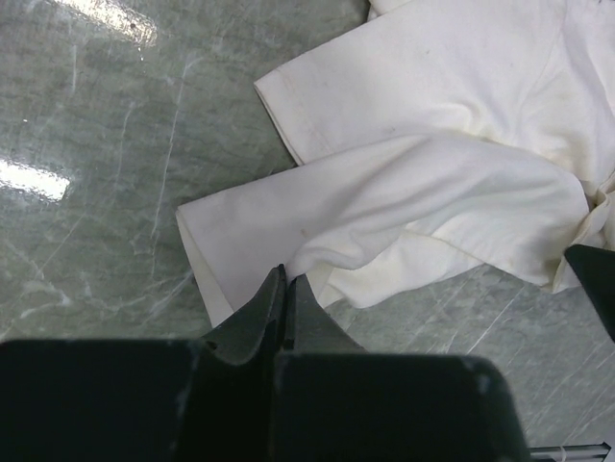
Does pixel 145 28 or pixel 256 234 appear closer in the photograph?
pixel 145 28

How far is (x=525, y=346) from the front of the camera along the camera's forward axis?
42.3 cm

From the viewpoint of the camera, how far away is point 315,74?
212 mm

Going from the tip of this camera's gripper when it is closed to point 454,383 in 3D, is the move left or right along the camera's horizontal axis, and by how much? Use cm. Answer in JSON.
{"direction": "right", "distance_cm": 1.8}

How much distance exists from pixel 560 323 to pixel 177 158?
1.521 feet

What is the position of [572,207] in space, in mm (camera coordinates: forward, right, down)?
(305, 218, -21)

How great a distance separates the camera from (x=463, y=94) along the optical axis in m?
0.231

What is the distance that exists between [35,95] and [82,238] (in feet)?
0.231

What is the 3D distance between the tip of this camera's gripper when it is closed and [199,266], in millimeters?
89

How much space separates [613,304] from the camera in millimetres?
255

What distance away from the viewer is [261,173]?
0.736 feet

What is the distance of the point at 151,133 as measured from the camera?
19.2 cm

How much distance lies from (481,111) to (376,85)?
0.073 metres

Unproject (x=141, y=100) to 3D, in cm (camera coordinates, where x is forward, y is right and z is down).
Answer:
(18.6, -8.2, -6.6)

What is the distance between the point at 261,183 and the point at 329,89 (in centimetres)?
6.6

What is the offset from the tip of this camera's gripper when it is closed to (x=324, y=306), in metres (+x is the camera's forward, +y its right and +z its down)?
(0.112, 0.019, 0.033)

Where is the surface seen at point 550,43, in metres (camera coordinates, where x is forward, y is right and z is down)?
(0.239, 0.157, -0.121)

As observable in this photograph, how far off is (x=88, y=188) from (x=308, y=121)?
123 millimetres

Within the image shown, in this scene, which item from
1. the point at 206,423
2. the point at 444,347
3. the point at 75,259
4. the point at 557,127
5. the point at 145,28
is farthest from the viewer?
the point at 444,347

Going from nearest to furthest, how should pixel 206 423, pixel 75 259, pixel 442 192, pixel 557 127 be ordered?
pixel 206 423 → pixel 75 259 → pixel 442 192 → pixel 557 127

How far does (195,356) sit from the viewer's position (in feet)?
0.121

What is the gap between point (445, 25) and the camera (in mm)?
218

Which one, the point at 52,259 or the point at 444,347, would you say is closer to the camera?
the point at 52,259

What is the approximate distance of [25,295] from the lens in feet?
0.636

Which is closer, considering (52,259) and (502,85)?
(52,259)

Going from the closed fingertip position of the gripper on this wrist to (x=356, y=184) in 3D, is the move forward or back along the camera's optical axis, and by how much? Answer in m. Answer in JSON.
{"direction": "forward", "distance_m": 0.074}

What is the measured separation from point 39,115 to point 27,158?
0.068 feet
